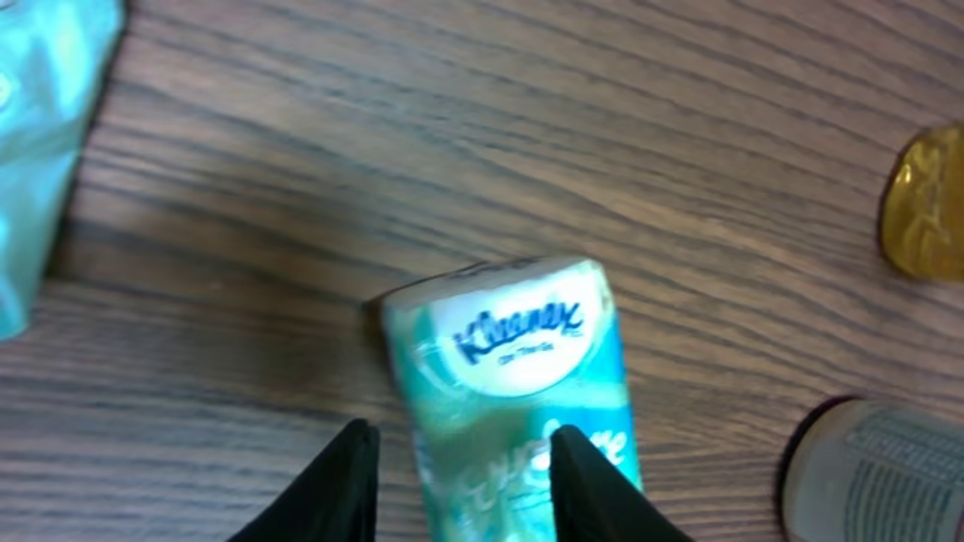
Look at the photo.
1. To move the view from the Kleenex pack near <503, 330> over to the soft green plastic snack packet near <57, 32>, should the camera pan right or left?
left
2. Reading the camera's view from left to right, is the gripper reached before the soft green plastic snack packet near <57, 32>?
no
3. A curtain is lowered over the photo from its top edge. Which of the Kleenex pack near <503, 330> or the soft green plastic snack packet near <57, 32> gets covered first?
the soft green plastic snack packet
